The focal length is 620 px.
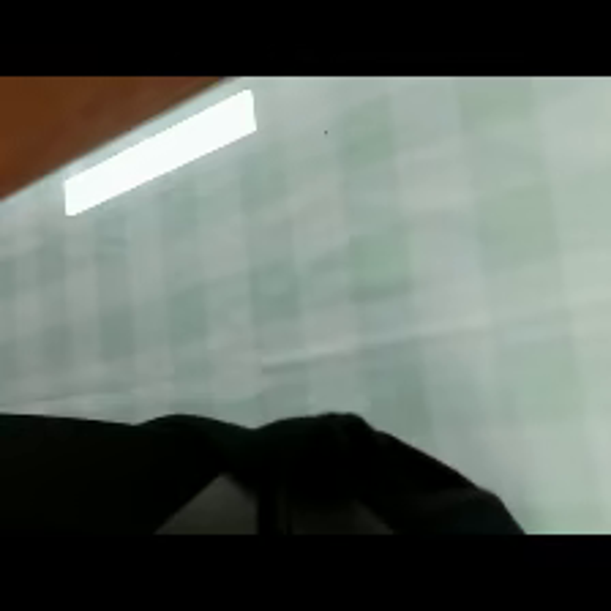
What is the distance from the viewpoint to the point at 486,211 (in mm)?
343

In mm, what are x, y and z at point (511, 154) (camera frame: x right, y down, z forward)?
(133, -100, 338)

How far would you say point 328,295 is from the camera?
1.299 ft

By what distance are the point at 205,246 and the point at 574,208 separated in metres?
0.245

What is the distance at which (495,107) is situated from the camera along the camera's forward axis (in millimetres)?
344

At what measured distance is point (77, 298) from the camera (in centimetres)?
54.0

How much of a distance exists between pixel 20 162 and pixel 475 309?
1.422ft

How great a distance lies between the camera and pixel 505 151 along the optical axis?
34.0 centimetres

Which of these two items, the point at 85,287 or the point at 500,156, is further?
the point at 85,287

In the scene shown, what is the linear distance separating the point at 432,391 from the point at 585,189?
5.09 inches

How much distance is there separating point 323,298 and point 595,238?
0.511 feet

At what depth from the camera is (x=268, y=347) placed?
0.420 m

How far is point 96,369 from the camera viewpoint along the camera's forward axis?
0.520m

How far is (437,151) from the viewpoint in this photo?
1.189ft

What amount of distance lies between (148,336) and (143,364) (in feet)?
0.072

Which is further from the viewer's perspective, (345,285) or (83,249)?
(83,249)

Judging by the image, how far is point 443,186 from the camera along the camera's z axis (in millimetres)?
358

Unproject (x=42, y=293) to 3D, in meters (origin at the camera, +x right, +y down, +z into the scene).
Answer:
(-0.203, -0.042, 0.568)

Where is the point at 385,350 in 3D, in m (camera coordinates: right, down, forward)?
(0.071, 0.007, 0.370)

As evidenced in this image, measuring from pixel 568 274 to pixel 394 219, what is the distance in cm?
10.3

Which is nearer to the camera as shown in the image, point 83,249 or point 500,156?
point 500,156
